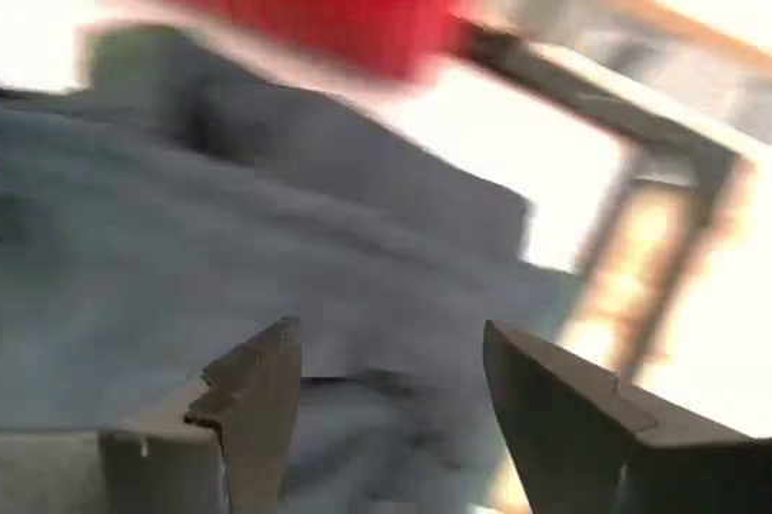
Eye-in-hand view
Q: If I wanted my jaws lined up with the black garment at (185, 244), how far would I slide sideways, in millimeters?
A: Estimate: 91 millimeters left.
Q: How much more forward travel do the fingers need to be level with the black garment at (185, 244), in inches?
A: About 4.8 inches along the axis.
